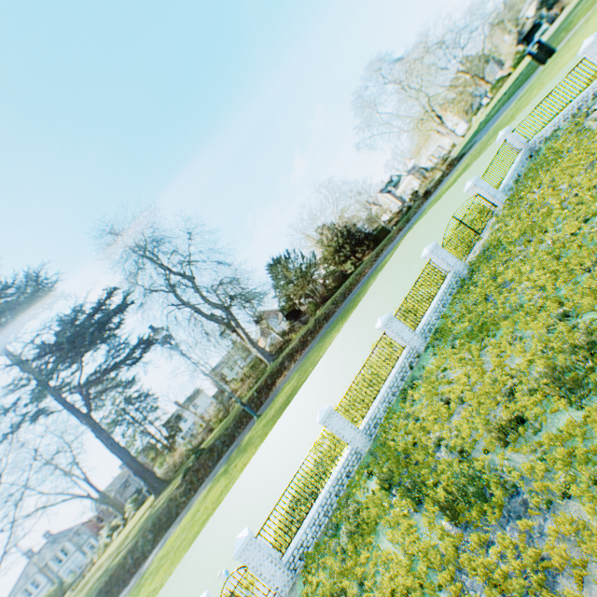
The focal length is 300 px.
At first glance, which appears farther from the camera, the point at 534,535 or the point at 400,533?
the point at 400,533

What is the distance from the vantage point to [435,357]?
1236 centimetres

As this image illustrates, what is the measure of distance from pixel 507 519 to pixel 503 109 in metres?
63.9

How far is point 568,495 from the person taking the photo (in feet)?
16.3

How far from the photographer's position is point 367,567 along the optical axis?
8078mm

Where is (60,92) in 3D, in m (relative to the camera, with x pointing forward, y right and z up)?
(47.00, -37.53, 32.39)

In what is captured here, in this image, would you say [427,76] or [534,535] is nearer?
[534,535]

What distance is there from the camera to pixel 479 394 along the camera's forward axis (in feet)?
28.1

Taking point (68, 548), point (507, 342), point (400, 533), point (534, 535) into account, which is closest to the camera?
point (534, 535)

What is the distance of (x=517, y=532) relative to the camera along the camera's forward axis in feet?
17.6

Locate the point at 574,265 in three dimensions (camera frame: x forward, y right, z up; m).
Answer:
(8.58, 7.92, 0.95)

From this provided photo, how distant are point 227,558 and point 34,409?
173 feet

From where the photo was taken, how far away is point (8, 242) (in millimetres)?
50094

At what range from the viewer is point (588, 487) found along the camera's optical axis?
15.9ft

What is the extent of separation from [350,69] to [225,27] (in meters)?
21.6

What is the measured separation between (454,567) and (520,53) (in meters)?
65.4

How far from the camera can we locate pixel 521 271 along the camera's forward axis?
10969mm

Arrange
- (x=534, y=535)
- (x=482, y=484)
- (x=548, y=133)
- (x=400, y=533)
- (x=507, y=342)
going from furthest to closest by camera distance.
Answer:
1. (x=548, y=133)
2. (x=507, y=342)
3. (x=400, y=533)
4. (x=482, y=484)
5. (x=534, y=535)

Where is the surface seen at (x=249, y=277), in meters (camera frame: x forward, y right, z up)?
(67.19, -11.02, 4.72)

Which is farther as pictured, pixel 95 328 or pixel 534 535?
pixel 95 328

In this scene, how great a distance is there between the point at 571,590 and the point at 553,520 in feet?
2.77

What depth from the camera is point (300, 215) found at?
2539 inches

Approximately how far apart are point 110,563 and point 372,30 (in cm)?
9971
